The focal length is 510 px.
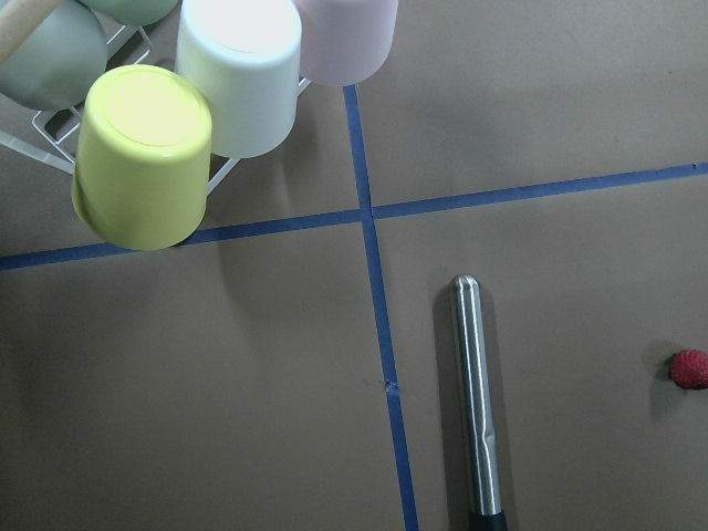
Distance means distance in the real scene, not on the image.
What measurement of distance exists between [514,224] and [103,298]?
1.043 feet

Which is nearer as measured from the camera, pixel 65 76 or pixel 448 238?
pixel 65 76

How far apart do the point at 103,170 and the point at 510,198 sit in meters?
0.286

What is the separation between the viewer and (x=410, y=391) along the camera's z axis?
391 millimetres

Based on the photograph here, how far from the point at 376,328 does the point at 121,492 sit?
225 millimetres

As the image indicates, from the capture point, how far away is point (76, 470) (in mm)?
379

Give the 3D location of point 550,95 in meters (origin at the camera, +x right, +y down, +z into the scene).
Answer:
(0.154, -0.136, 0.405)

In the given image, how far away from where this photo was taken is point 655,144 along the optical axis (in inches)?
15.99

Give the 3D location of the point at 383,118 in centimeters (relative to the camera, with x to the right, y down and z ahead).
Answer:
(2.2, -11.6, 39.9)

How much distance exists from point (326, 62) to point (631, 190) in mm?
262

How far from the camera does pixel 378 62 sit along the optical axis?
0.319 meters

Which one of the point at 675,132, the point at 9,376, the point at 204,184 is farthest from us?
the point at 675,132

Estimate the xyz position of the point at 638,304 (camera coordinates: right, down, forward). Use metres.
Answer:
(0.221, 0.028, 0.400)

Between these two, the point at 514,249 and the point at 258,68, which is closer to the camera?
the point at 258,68

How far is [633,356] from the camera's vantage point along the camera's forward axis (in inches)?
15.66

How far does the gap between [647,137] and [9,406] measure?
20.86 inches

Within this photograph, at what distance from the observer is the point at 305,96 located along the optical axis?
398mm

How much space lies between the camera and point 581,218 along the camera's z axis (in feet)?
1.317

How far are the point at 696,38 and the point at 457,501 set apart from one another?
41.3cm

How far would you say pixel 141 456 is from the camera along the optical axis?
381 millimetres

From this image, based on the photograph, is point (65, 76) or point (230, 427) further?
point (230, 427)

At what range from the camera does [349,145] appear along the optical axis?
398 millimetres

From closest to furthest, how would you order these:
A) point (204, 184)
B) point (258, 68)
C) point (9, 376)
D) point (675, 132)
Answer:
point (258, 68), point (204, 184), point (9, 376), point (675, 132)
